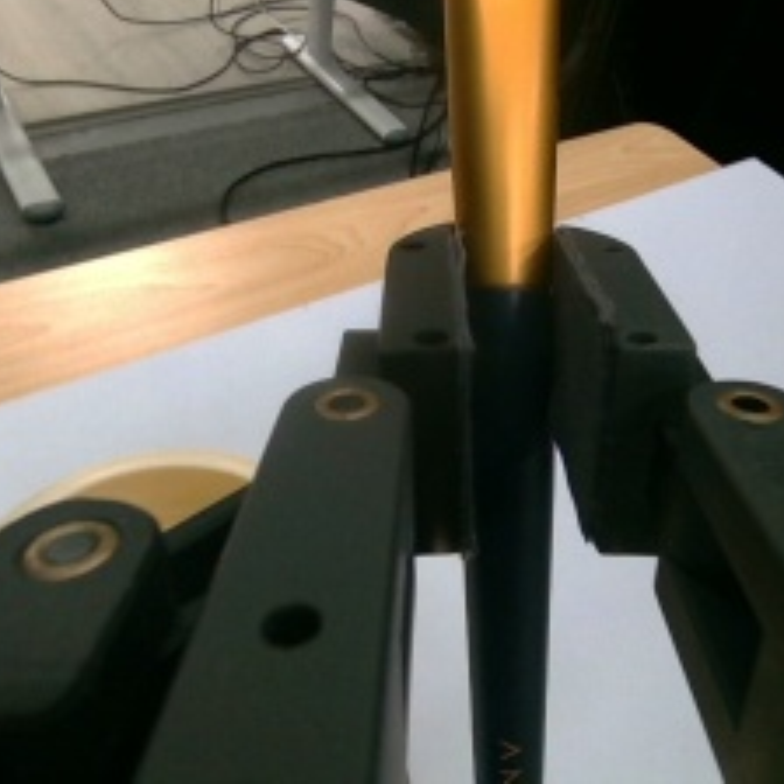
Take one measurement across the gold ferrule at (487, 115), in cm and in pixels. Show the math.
Real size ≈ 1.4 cm
Opposite edges: (449, 115), (554, 115)
Size in pixels = 554 - 449 = 105 px
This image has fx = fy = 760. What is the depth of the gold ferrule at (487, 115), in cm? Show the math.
Depth = focal length · real size / size in pixels = 760 · 1.4 / 105 = 10.1 cm
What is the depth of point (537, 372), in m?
0.108
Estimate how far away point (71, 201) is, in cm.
143.5
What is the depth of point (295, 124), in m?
1.786
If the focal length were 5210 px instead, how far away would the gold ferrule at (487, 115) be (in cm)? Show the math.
Depth = focal length · real size / size in pixels = 5210 · 1.4 / 105 = 69.5 cm
